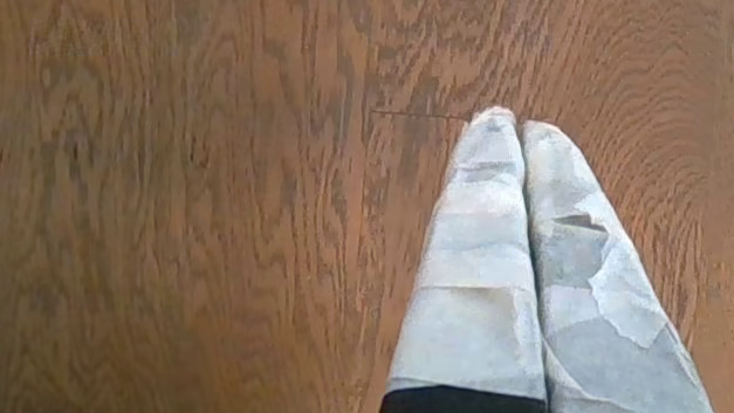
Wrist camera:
* **pixel <117, 247> z-depth:** 0.594 meters
* **Distance (pixel <340, 372>, pixel <255, 193>):** 0.150 meters
* **pixel <340, 372> depth estimate:** 0.583 meters
* **d(pixel <117, 247>, pixel <83, 363>):** 0.092 meters
* **measured depth of pixel <61, 0>:** 0.588 meters
* **pixel <61, 0>–pixel <80, 338> distance:** 0.257 meters
